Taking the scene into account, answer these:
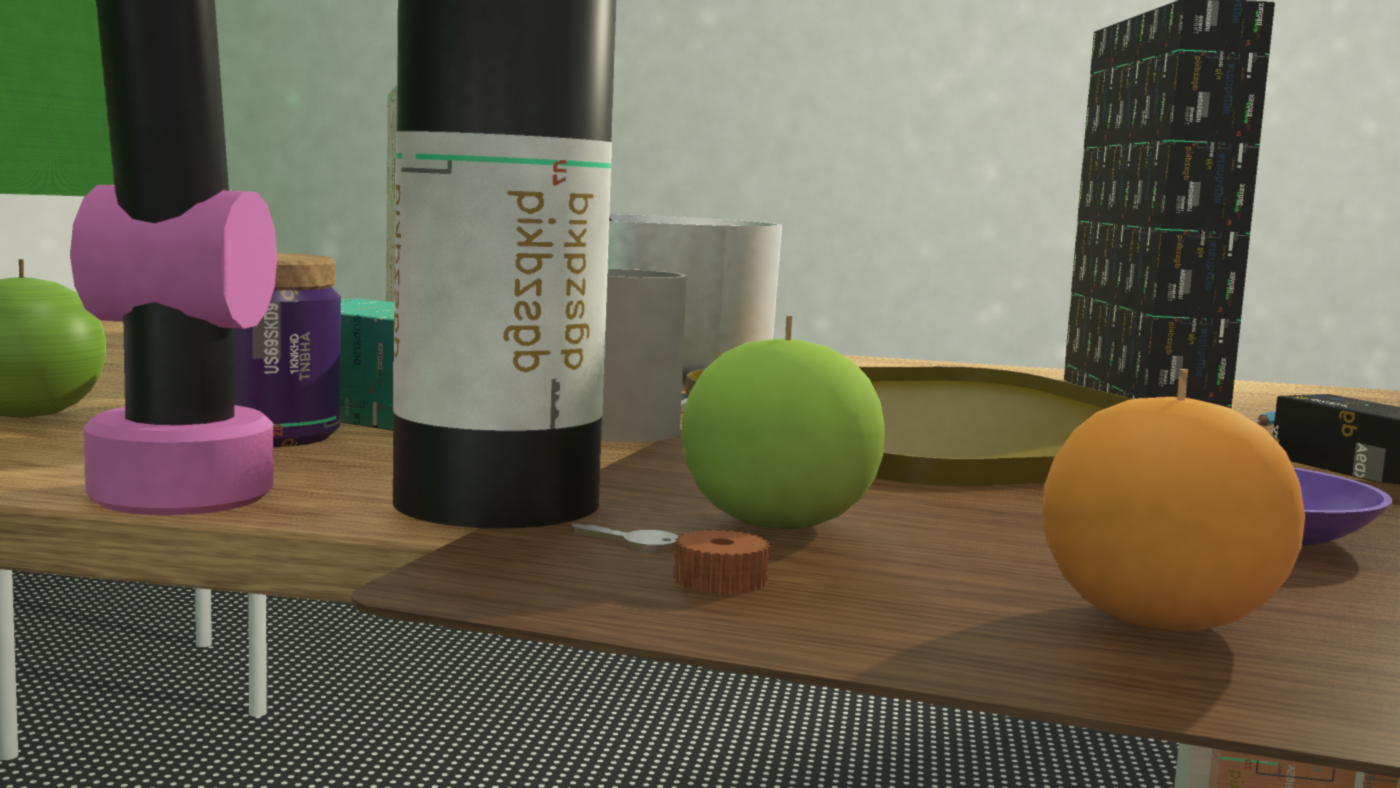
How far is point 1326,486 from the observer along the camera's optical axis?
2.010 ft

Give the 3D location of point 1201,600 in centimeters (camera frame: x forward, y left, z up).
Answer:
(42.2, -15.6, -6.4)

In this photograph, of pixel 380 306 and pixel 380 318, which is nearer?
pixel 380 318

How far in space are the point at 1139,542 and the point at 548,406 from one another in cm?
23.5

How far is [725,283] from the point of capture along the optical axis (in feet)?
3.08

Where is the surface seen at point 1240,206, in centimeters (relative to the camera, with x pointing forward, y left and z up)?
(87.9, -35.1, 12.2)

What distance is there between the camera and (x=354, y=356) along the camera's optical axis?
2.477ft

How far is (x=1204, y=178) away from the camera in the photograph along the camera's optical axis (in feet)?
2.87

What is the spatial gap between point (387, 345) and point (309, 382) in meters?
0.06

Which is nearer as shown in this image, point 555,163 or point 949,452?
point 555,163

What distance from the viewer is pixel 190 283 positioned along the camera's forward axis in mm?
540

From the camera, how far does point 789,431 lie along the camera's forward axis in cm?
52.2

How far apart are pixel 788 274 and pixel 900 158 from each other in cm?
49.4

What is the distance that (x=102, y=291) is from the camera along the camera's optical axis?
546 millimetres

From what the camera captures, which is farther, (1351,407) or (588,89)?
(1351,407)

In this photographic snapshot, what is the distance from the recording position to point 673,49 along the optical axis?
4.23 meters

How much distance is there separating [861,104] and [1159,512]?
3843 millimetres
